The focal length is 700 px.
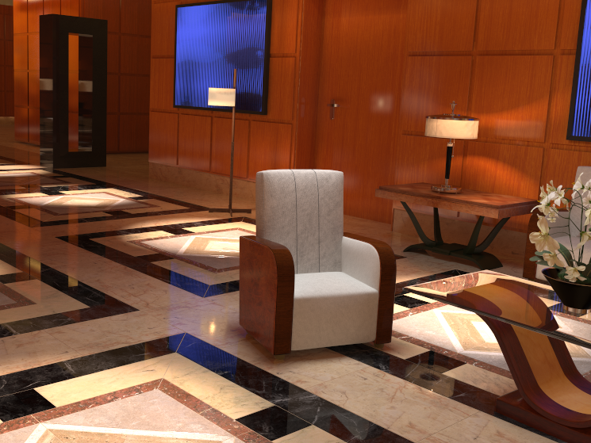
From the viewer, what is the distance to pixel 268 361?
3748 millimetres

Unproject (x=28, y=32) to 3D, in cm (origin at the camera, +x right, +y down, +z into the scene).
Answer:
(-585, -415, 1512)

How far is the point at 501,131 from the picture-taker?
6533mm

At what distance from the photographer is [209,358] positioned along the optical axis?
3740mm

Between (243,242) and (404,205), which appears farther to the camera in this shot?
(404,205)

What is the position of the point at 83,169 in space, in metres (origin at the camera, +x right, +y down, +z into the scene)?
(-3.52, -0.86, 11.51)

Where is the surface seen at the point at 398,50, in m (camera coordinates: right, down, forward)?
(1.13, -1.88, 7.73)

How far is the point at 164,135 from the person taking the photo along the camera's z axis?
10.5 m

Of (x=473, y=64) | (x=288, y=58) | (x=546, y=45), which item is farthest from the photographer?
(x=288, y=58)

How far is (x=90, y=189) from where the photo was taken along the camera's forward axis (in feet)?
30.8

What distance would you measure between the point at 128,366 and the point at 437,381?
157 cm

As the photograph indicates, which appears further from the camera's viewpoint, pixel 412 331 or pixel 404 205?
pixel 404 205

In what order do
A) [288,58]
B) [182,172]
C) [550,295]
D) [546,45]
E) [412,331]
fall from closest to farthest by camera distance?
[550,295]
[412,331]
[546,45]
[288,58]
[182,172]

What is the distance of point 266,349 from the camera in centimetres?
393

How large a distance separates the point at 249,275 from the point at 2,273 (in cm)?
220

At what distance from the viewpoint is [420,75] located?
711 centimetres

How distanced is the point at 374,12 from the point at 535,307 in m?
5.39

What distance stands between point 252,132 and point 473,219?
334cm

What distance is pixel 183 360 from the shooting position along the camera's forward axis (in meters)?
3.69

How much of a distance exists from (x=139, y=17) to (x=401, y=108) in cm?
867

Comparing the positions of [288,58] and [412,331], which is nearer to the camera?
[412,331]

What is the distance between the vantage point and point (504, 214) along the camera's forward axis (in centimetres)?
572

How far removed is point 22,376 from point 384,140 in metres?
5.42
